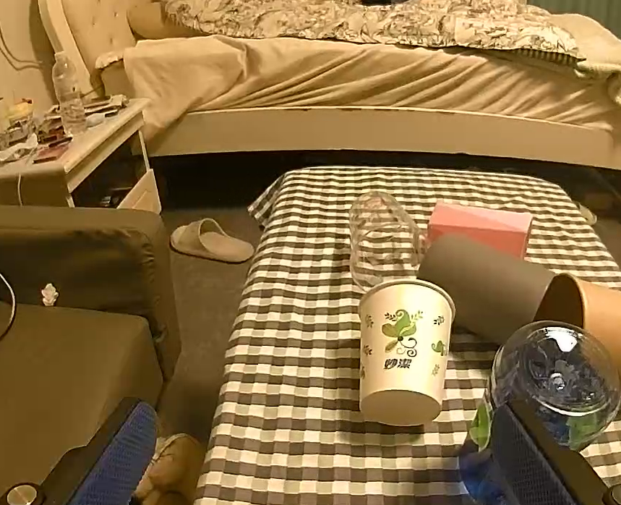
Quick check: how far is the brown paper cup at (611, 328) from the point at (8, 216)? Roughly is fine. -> My estimate is 90 centimetres.
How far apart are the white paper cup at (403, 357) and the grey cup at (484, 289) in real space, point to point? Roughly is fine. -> I get 10 centimetres.
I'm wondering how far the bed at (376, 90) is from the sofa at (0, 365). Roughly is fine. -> Straight line: 118 centimetres.
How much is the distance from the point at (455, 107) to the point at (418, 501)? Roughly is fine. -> Roughly 125 centimetres in a straight line.
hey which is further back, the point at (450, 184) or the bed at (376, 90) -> My answer is the bed at (376, 90).
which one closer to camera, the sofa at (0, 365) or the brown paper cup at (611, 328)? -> Closer: the brown paper cup
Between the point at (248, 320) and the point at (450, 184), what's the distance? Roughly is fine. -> Roughly 34 centimetres.
